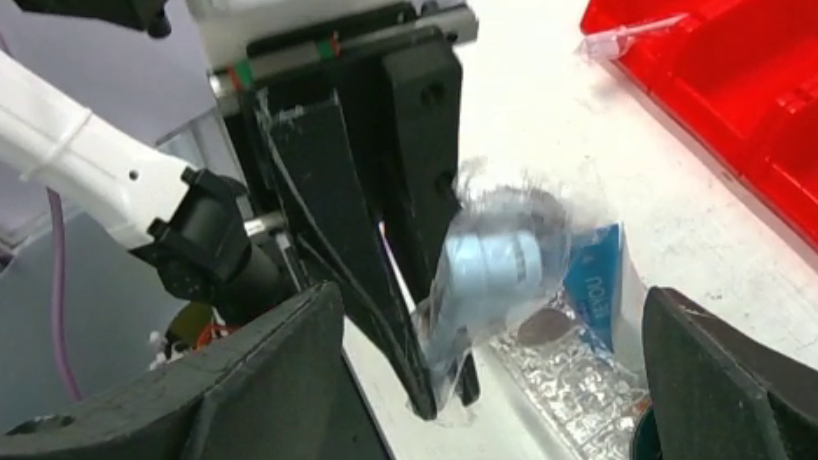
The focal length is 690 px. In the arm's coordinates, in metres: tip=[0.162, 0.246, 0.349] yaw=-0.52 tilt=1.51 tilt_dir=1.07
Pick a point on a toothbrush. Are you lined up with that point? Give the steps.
Toothbrush: pixel (504, 256)
Going straight down, the gripper lands at: (494, 309)
Offset right in the image ~ 0.004 m
Offset up in the image ~ 0.008 m
Image right, in the arm's axes = (cos(yaw), sin(yaw)) = (cos(-0.52), sin(-0.52)) = (0.868, -0.497)
Image up, in the arm's axes = (-sin(yaw), cos(yaw)) = (0.497, 0.868)
Move = offset right * image right + offset up * image up = 0.004 * (0.868, -0.497) + 0.008 * (0.497, 0.868) = (0.007, 0.005) m
New position = tip + move = (0.162, 0.246) + (0.007, 0.005) = (0.169, 0.251) m
Distance to move = sqrt(0.007**2 + 0.005**2) = 0.009 m
Lined up (within 0.02 m)? 0.009 < 0.02, so yes
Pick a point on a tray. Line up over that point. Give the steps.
Tray: pixel (603, 401)
Going straight down, the gripper lands at: (494, 309)
Offset right in the image ~ -0.018 m (measured in the arm's xy plane; from this camera angle, the point appears right of the landing spot)
Offset up in the image ~ 0.113 m (measured in the arm's xy plane; from this camera angle, the point appears below the landing spot)
Image right, in the arm's axes = (cos(yaw), sin(yaw)) = (cos(-0.52), sin(-0.52)) = (0.868, -0.497)
Image up, in the arm's axes = (-sin(yaw), cos(yaw)) = (0.497, 0.868)
Move = offset right * image right + offset up * image up = -0.018 * (0.868, -0.497) + 0.113 * (0.497, 0.868) = (0.041, 0.107) m
New position = tip + move = (0.162, 0.246) + (0.041, 0.107) = (0.203, 0.353) m
Distance to move = sqrt(0.041**2 + 0.107**2) = 0.115 m
Lined up already (within 0.02 m)? 0.115 >= 0.02, so no
